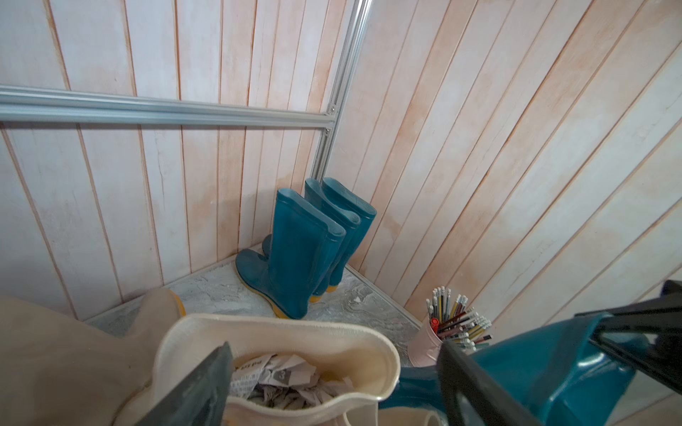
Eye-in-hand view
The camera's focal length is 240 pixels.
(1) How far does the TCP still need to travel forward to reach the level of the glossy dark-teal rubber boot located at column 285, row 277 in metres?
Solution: 0.342
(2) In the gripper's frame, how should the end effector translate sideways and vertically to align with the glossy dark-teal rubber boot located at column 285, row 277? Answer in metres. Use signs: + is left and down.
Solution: [0.107, 0.252]
